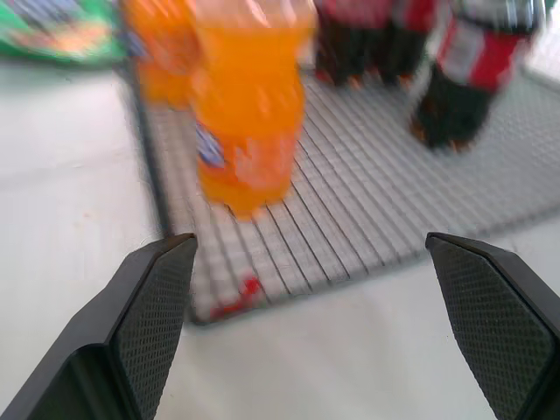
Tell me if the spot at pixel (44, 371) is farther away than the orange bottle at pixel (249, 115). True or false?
False.

